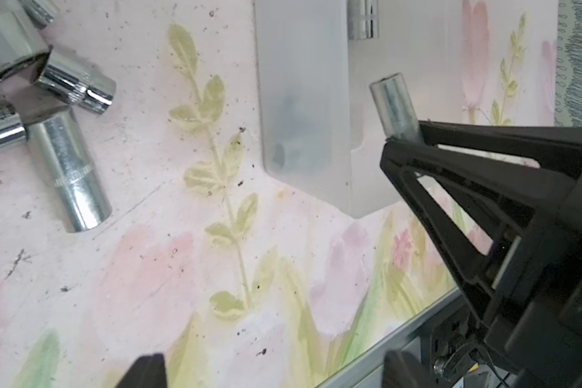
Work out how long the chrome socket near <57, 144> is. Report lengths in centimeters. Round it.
5
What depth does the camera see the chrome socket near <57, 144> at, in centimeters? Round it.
17
